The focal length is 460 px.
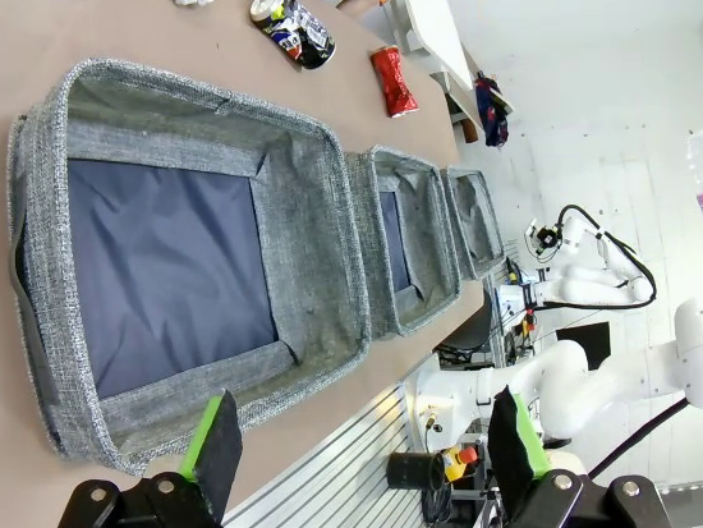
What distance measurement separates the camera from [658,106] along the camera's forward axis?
9.496 ft

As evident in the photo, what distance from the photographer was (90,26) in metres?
0.29

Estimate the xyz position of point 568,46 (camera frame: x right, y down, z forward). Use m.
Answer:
(1.761, -1.777, 3.202)

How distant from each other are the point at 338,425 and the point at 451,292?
327mm

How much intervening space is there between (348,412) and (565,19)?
3510mm

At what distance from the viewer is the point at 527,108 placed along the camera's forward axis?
11.282 feet

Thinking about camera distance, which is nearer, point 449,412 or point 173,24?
point 173,24

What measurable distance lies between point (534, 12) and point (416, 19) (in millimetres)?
2453

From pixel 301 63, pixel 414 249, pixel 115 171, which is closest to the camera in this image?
pixel 115 171

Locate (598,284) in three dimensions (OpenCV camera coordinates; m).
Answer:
(1.198, 0.089, 2.025)

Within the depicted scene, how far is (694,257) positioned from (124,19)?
377.6cm

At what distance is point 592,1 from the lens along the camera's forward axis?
2656mm

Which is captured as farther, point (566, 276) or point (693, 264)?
point (693, 264)

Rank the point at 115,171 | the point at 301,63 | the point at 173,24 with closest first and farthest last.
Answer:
the point at 115,171 < the point at 173,24 < the point at 301,63

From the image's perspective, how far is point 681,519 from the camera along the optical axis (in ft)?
8.55

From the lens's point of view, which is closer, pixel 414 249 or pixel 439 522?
pixel 414 249

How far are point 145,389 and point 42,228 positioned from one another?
148 millimetres

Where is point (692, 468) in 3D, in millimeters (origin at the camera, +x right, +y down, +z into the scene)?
(2880, 1671, 2854)

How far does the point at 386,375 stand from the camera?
63.7cm

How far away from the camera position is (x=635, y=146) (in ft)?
9.95

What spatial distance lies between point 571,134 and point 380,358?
3.36 meters

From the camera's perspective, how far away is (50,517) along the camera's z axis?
0.696 ft

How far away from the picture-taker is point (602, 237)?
6.075ft
